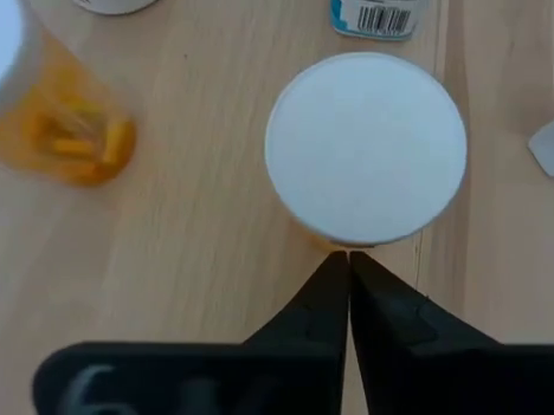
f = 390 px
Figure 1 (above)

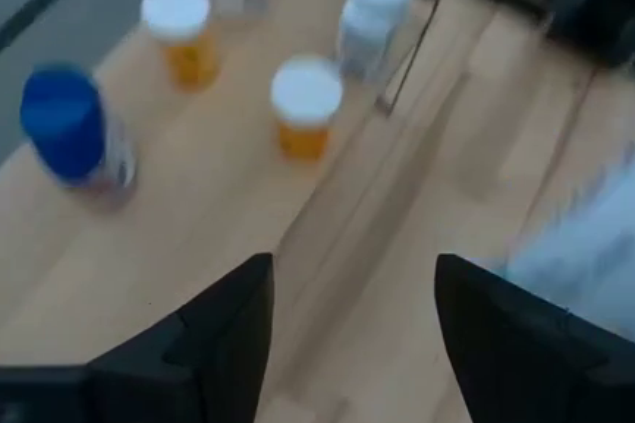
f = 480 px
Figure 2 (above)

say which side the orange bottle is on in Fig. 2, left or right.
Left
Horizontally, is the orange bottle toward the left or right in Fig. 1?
Left
